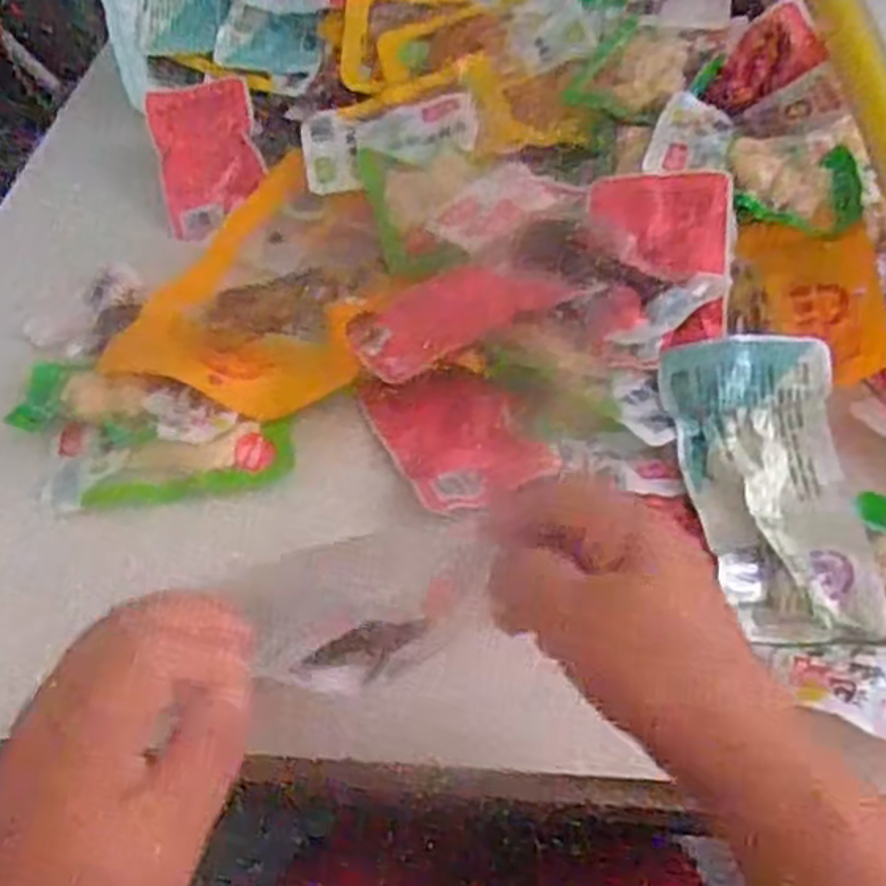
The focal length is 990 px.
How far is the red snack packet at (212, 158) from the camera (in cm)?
71.4
